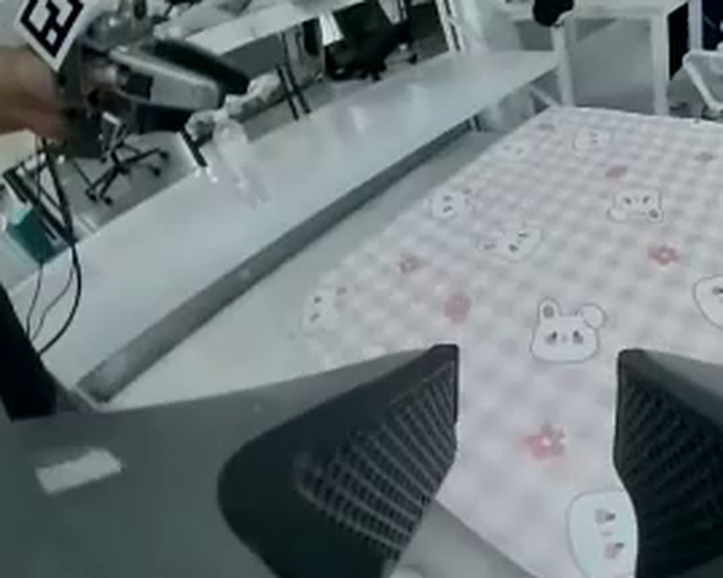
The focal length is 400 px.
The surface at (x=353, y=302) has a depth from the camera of 0.6 meters.
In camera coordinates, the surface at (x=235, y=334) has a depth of 1.5 meters.
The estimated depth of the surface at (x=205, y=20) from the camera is 0.7 meters.
